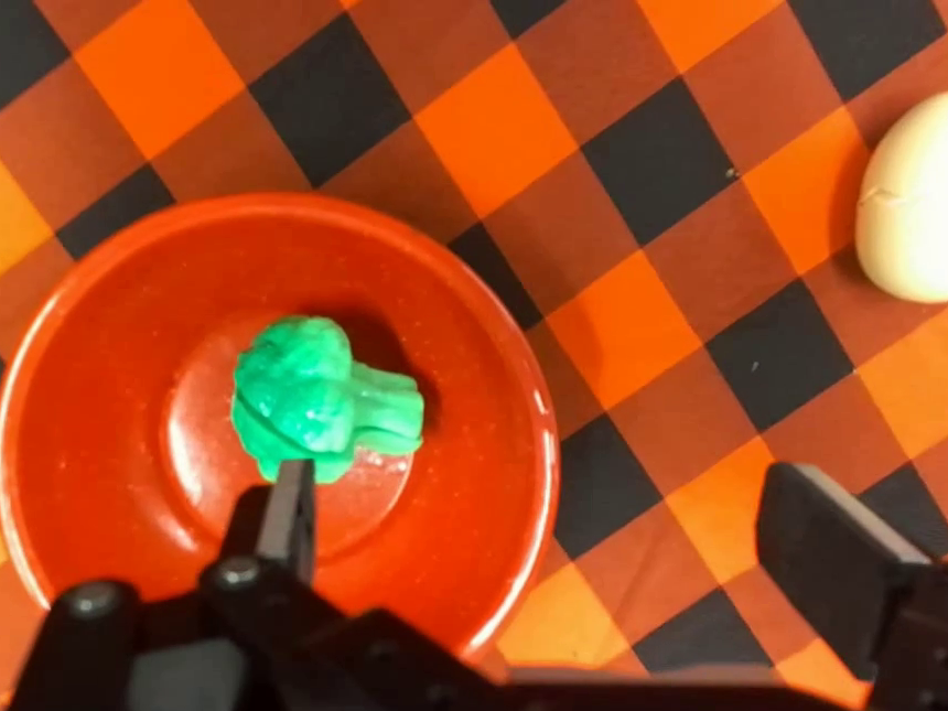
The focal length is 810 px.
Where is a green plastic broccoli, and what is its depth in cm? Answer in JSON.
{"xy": [323, 406], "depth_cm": 23.0}
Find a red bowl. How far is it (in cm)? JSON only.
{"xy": [122, 466], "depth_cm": 27.1}
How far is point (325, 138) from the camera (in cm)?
26.6
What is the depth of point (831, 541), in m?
0.136
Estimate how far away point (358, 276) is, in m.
0.252
